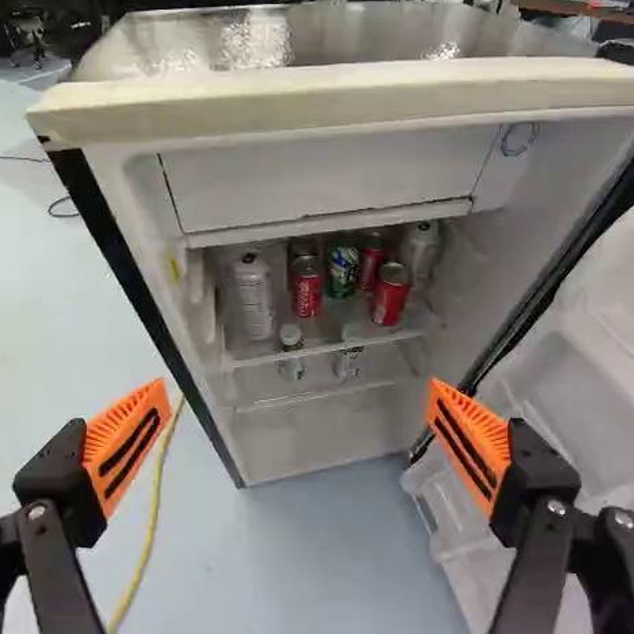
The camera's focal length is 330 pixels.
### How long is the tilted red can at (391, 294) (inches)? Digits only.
4.2

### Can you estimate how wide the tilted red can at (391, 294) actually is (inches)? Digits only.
2.0

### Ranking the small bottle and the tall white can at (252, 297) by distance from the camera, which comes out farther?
small bottle

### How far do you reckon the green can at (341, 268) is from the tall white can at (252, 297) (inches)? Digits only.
6.7

